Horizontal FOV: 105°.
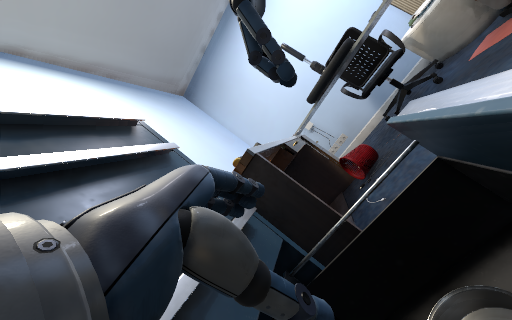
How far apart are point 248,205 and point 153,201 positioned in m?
0.118

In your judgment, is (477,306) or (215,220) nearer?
(215,220)

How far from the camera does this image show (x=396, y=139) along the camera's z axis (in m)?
1.538

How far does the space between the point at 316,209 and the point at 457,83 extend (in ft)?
4.758

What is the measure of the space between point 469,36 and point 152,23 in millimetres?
2736

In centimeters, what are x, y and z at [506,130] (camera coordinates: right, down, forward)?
(20.3, -2.4, 16.1)

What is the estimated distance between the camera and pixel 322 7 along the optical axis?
2.379 metres

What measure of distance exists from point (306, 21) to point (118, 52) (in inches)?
83.83

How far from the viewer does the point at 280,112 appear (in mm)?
2703

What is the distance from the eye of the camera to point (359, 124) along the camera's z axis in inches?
96.12

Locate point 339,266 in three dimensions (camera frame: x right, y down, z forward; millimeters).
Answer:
(187, 239, 447)

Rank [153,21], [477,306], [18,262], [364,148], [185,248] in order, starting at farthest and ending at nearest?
1. [153,21]
2. [364,148]
3. [477,306]
4. [185,248]
5. [18,262]

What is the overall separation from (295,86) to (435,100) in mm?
2510

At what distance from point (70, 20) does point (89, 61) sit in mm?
333

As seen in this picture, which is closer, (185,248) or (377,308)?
(185,248)

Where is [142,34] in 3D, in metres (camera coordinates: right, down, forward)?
(-1.150, -1.271, 2.017)

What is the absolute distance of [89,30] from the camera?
1.645 m

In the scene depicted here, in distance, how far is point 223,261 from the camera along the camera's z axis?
2.91 inches

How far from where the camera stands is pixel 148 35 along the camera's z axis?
2.074 m

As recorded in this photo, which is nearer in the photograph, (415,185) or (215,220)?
(215,220)

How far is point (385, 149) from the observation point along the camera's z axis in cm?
160.4

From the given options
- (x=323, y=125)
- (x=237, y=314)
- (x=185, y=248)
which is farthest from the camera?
(x=323, y=125)

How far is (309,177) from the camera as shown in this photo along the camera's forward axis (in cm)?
190.6
